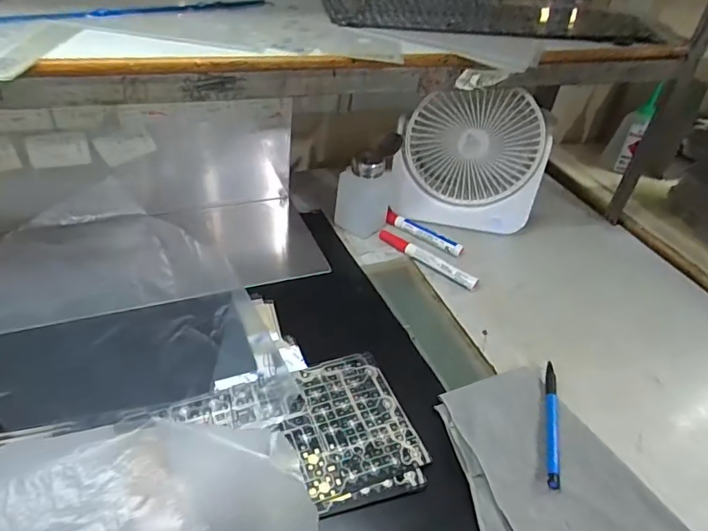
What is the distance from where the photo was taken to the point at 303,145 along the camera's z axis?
2.678 feet

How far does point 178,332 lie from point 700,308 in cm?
64.2

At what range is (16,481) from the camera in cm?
26.5

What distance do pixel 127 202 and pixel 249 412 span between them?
0.344 metres

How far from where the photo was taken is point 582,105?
3.126 ft

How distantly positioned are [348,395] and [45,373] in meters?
0.267

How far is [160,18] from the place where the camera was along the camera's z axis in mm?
460

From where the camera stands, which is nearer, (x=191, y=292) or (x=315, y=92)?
(x=315, y=92)

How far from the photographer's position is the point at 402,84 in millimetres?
470

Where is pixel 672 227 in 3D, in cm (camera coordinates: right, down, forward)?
(50.8, -6.1, 80.7)

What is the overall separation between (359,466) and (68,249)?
1.370 ft

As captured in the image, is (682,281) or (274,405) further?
(682,281)

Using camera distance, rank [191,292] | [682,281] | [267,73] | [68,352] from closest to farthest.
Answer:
1. [267,73]
2. [68,352]
3. [191,292]
4. [682,281]

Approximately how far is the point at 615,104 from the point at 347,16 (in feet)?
2.242

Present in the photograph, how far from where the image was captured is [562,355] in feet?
1.772

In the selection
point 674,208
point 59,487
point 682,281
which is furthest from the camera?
point 674,208

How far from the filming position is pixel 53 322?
49.5 centimetres

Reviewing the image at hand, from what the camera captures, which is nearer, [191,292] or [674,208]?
[191,292]

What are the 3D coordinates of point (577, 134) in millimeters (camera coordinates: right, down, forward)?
(446, -261, 1008)

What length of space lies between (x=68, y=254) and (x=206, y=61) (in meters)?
0.312

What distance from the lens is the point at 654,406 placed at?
500mm

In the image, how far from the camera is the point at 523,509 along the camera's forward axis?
39.1 centimetres

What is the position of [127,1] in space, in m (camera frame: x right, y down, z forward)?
(-0.220, -0.256, 0.491)
